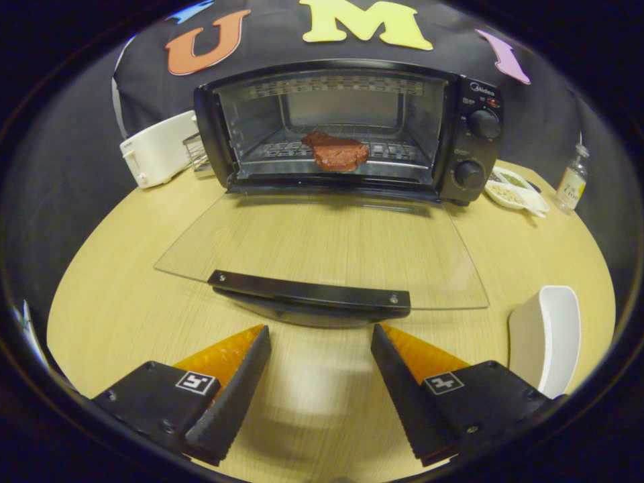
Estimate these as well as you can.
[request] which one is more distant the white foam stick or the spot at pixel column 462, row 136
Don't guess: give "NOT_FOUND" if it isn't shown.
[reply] NOT_FOUND
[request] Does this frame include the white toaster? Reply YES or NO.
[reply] YES
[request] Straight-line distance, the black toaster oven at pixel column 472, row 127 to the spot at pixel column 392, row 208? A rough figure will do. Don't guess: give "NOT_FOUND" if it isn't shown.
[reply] about 15 cm
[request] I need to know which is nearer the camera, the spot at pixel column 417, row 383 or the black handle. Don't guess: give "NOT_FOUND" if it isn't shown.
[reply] the spot at pixel column 417, row 383
